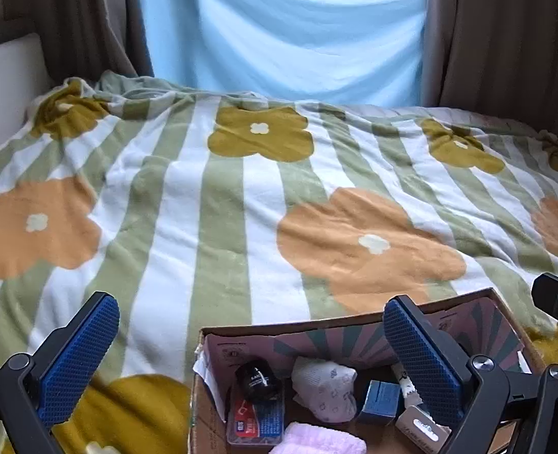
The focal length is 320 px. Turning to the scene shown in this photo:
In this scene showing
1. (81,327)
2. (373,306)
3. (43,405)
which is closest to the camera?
(43,405)

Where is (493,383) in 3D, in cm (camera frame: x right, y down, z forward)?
(6.0, 4.3, 6.5)

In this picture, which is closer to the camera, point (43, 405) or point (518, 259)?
point (43, 405)

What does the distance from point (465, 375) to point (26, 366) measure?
12.3 centimetres

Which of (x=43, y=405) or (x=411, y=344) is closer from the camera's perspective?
(x=43, y=405)

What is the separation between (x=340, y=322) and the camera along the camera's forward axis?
0.775 feet

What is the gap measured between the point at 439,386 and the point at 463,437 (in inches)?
1.06

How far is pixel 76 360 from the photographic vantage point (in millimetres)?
75

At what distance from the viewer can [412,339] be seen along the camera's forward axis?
0.310 ft

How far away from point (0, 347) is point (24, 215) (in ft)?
0.838

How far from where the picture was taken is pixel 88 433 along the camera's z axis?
8.89 inches

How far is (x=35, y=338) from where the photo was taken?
279mm

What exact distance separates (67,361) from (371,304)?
35.5 cm

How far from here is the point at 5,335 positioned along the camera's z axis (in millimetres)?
264

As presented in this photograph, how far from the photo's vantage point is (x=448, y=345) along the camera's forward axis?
0.084 meters

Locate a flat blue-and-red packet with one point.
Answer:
[257, 423]

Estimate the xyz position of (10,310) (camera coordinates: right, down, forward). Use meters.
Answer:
(-0.343, 0.111, 0.291)

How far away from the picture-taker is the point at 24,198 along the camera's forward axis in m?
0.440

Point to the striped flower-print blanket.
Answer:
(232,210)
